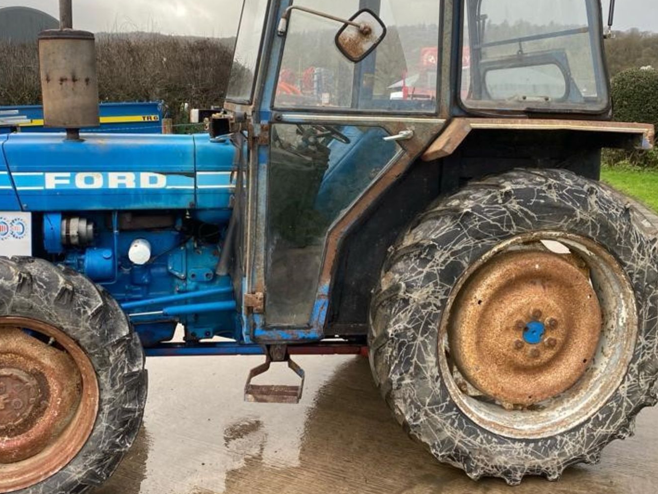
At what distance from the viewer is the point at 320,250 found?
2884mm

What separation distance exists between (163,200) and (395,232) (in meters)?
1.06

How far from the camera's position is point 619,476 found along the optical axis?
10.0 feet

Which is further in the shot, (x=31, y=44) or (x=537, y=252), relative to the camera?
(x=31, y=44)

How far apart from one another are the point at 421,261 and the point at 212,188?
1.03m

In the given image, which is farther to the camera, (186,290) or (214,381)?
(214,381)

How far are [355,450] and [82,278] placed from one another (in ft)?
4.88

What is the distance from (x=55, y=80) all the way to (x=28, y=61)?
12.1m

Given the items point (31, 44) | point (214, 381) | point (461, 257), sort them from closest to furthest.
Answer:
1. point (461, 257)
2. point (214, 381)
3. point (31, 44)

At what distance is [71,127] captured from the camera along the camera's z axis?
9.37ft

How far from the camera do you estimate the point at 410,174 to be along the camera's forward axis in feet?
9.77

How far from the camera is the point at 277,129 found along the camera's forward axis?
8.88 feet

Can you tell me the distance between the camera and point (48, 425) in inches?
108

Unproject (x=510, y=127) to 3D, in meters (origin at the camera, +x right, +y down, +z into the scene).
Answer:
(0.74, -0.49, 2.75)

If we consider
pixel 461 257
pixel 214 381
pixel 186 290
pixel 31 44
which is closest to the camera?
pixel 461 257

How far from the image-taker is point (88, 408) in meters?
2.72

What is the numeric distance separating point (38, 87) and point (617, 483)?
42.6ft

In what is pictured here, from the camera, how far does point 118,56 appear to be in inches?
560

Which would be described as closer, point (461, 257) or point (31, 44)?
point (461, 257)

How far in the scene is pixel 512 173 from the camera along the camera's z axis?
2.86 metres

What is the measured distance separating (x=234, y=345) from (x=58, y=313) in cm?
93

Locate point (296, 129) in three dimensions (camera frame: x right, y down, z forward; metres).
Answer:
(-0.13, -0.48, 2.72)

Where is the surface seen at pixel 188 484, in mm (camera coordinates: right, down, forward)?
(-605, 1018, 2949)
